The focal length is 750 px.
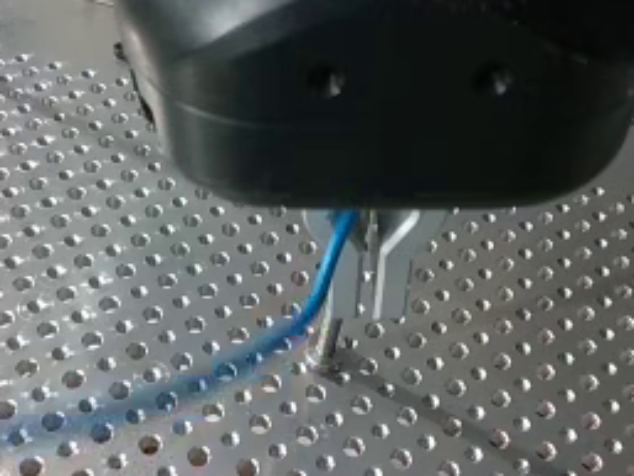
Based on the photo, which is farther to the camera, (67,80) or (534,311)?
(67,80)

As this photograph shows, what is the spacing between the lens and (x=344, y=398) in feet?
1.055

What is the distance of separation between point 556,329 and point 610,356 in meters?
0.027

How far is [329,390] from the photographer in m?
0.323

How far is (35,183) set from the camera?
1.255 feet

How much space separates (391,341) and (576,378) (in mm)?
86

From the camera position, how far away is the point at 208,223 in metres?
0.377

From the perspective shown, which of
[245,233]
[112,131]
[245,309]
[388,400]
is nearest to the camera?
[388,400]

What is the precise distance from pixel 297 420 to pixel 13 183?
18.9cm

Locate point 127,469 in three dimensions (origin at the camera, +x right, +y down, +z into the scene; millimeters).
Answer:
(-74, 90, 290)

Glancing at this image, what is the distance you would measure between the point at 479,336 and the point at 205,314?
12.9cm

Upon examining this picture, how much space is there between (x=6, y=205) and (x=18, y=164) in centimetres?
3.0

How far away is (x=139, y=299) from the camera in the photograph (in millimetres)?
341

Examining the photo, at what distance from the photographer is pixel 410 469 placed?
0.999ft

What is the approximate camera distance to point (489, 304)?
366mm

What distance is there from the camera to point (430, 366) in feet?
1.125

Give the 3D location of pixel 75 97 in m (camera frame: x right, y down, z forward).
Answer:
(-0.137, -0.080, 0.428)

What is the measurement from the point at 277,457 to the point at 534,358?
129 millimetres

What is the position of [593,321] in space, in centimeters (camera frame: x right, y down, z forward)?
(13.4, 4.1, 36.7)

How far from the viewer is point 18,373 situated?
0.312m

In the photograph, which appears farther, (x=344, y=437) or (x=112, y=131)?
(x=112, y=131)

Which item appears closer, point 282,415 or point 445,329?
point 282,415

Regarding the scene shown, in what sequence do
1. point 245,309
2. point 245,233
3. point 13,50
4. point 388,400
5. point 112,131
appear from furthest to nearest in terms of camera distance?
1. point 13,50
2. point 112,131
3. point 245,233
4. point 245,309
5. point 388,400
